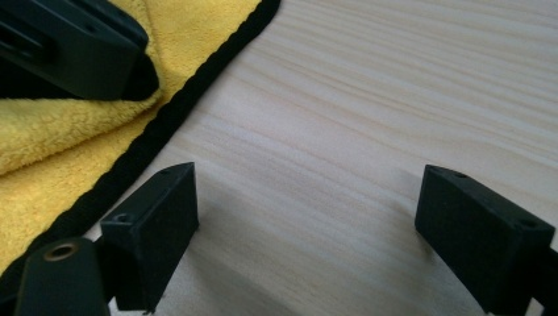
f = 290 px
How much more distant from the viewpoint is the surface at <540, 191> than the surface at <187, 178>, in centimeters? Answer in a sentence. The distance from the camera to the surface at <540, 191> exceeds that to the surface at <187, 178> by 2.9 centimetres.
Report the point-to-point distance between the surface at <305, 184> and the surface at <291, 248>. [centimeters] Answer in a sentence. Between the surface at <305, 184> and the surface at <291, 248>, the distance is 2.5 centimetres.
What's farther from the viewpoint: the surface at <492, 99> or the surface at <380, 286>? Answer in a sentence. Depth comparison of the surface at <492, 99> and the surface at <380, 286>: the farther is the surface at <492, 99>.
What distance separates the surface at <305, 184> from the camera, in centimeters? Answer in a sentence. The estimated depth of the surface at <305, 184> from the camera is 11.4 centimetres.
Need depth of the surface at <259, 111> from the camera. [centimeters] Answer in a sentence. Looking through the camera, the surface at <259, 111> is about 13.2 centimetres away.
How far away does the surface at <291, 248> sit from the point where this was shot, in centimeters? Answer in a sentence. The camera is separated from the surface at <291, 248> by 10.3 centimetres.
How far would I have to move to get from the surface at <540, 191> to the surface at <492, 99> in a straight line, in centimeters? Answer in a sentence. The segment joining the surface at <540, 191> and the surface at <492, 99> has a length of 4.6 centimetres.
